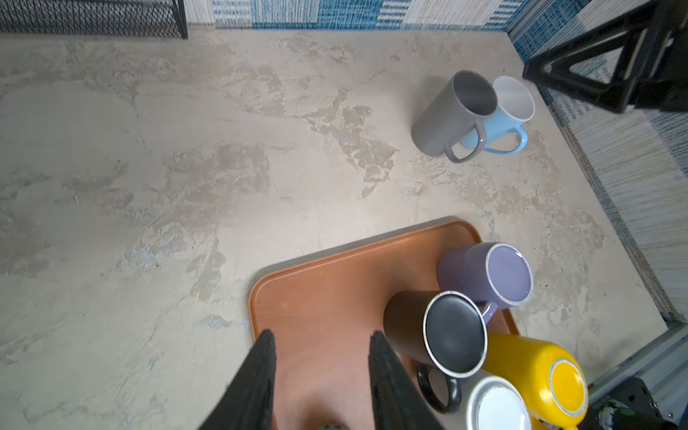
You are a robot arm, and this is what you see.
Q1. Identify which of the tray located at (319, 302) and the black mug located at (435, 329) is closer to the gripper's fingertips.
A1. the black mug

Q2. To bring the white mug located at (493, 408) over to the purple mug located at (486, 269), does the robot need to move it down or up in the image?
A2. up

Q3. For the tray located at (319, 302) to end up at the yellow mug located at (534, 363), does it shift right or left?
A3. right

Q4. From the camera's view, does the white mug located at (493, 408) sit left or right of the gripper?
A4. right

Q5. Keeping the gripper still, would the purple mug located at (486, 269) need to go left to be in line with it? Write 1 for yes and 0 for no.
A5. 1

